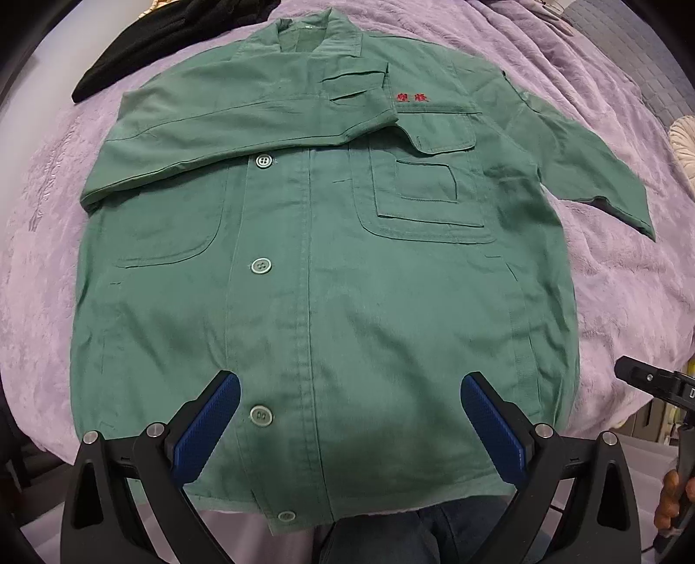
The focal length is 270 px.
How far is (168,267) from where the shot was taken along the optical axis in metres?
0.189

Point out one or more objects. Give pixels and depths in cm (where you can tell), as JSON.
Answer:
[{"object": "black garment", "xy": [157, 47]}, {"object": "collar", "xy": [303, 39]}, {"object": "green jacket", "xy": [329, 269], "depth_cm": 18.4}]

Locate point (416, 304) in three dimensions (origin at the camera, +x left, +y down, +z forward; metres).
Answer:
(-0.048, 0.006, 0.182)

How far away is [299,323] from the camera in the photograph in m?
0.174

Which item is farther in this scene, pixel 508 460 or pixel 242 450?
pixel 242 450

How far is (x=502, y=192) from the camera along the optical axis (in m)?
0.225

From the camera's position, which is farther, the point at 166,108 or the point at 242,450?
the point at 166,108

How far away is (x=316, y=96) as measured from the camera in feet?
0.782

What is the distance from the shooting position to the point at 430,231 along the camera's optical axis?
0.208m

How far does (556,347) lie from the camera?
0.591 feet

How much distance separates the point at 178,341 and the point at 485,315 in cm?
23.4

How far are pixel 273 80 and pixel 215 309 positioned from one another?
0.276 metres

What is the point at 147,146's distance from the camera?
21.8 cm

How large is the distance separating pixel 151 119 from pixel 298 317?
0.330 meters

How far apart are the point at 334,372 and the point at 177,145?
11.39 inches

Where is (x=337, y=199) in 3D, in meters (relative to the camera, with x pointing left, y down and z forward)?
(0.009, -0.078, 0.207)

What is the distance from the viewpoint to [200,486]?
0.467 ft
